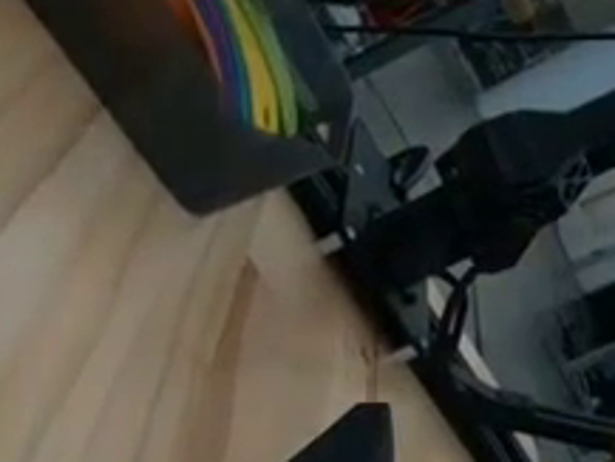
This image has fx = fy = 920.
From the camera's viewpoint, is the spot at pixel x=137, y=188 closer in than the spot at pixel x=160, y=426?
no
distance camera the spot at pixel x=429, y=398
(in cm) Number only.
71.3
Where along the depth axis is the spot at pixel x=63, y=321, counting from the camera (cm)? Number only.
36.2
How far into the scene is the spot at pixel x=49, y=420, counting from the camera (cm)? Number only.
32.7
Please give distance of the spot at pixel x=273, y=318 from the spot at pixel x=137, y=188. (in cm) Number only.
11.7
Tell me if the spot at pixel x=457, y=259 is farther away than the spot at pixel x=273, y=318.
yes
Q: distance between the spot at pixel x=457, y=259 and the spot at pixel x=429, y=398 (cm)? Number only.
12.2
